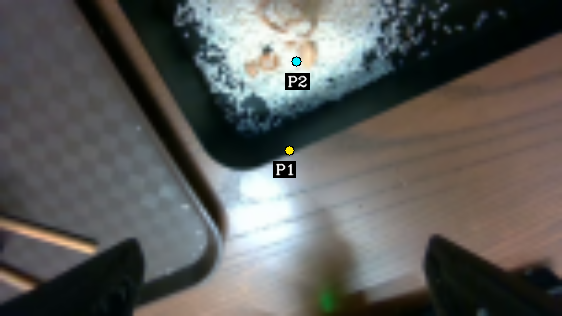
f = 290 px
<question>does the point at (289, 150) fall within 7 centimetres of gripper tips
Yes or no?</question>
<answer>no</answer>
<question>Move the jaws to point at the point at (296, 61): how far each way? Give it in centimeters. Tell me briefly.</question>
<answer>Correction is 1.1 centimetres to the right and 5.0 centimetres up.</answer>
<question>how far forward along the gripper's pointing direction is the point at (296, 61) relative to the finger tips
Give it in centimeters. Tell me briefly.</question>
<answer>Around 12.3 centimetres to go.</answer>
